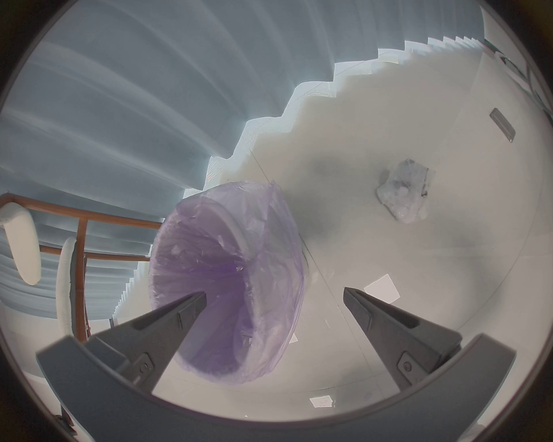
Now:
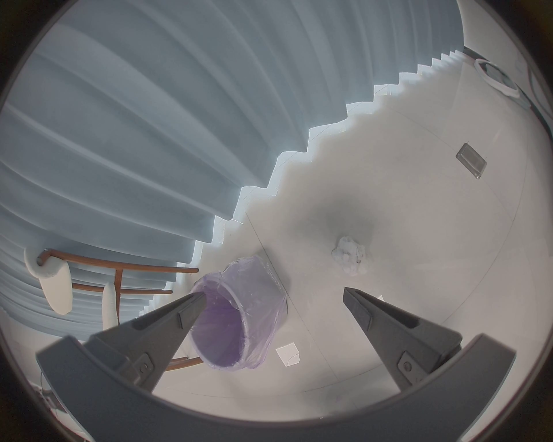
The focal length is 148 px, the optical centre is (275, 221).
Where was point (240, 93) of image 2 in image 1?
[263, 1]
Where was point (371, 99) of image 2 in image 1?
[401, 49]
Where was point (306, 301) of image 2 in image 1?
[336, 261]
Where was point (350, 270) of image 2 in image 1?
[403, 213]
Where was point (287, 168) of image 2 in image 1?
[305, 102]
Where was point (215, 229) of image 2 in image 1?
[209, 171]
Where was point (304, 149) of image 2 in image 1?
[330, 80]
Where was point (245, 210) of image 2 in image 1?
[250, 149]
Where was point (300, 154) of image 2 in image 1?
[325, 85]
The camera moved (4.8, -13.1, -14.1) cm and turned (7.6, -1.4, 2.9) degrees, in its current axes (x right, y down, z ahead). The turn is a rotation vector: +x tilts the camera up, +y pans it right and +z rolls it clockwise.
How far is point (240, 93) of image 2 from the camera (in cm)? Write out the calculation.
Same point in image 1: (263, 1)
Lens distortion: too large to triangulate
Estimated depth ≈ 33.0 cm
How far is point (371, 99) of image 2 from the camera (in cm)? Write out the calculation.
Same point in image 1: (401, 49)
Lens distortion: too large to triangulate
Estimated depth ≈ 44.4 cm
